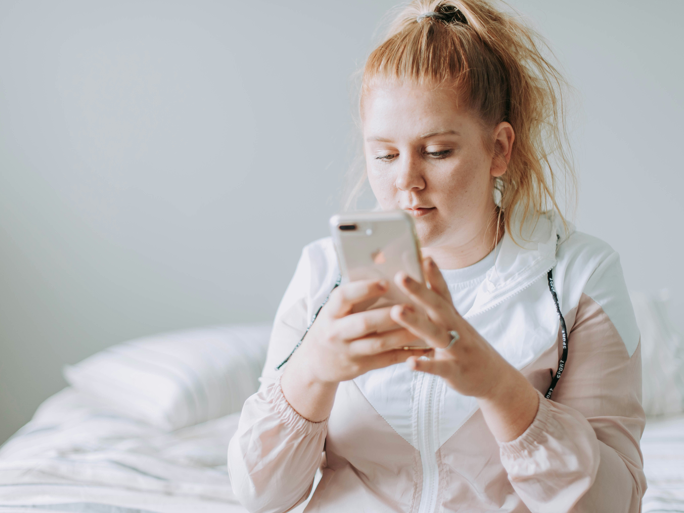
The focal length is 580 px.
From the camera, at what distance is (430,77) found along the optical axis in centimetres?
74

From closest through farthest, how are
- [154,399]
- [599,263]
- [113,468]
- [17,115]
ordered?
[599,263] < [113,468] < [154,399] < [17,115]

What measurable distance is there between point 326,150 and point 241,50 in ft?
1.30

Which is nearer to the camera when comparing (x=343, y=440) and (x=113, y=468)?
(x=343, y=440)

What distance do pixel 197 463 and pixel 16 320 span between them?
974 mm

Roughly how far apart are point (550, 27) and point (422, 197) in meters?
1.29

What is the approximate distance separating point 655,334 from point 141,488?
128 cm

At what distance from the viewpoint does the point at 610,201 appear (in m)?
1.80

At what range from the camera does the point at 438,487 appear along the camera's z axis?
75 cm

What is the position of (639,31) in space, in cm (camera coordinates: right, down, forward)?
(88, -66, 173)

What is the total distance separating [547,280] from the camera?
2.61ft

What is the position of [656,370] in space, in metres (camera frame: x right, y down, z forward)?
(0.78, 0.28, 1.46)

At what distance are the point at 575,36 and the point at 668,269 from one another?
0.76 meters

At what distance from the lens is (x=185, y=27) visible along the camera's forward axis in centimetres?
175

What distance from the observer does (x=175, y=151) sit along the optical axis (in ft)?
5.84

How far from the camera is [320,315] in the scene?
1.90 ft

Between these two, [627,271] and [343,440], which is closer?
[343,440]

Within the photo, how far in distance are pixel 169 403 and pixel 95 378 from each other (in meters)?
0.29

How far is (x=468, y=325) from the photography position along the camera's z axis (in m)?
0.53

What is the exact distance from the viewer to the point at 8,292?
1747 mm

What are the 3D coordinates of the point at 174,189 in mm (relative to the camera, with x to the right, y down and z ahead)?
(-517, -205, 1789)

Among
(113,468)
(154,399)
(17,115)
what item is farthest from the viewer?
(17,115)

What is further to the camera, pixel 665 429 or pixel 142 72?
pixel 142 72
